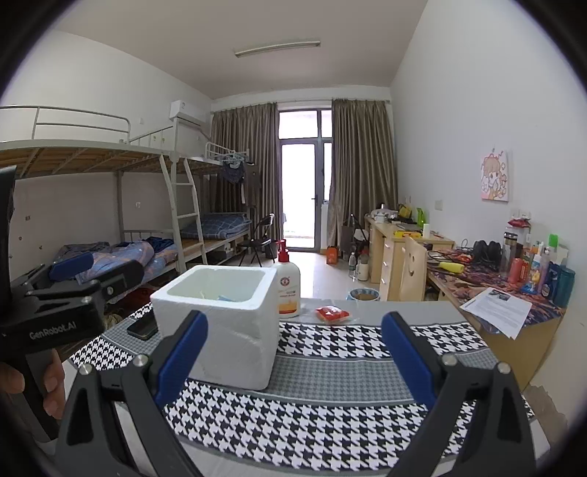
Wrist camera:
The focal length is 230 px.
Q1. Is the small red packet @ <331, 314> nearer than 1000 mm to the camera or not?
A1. yes

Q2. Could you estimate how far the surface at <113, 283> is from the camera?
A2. From where the picture was taken, the surface at <113, 283> is about 108 mm away.

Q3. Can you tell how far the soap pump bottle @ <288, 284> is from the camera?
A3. The soap pump bottle @ <288, 284> is at a depth of 528 mm.

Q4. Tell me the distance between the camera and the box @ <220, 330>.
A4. The camera sees the box @ <220, 330> at a depth of 282 mm.

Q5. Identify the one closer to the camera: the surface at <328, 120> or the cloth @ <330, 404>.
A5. Of the surface at <328, 120> and the cloth @ <330, 404>, the camera is closer to the cloth @ <330, 404>.

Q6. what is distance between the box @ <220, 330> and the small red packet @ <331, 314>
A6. In the real scene, the box @ <220, 330> and the small red packet @ <331, 314> are separated by 310 mm, point to point.

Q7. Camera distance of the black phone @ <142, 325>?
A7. The black phone @ <142, 325> sits 445 mm from the camera.

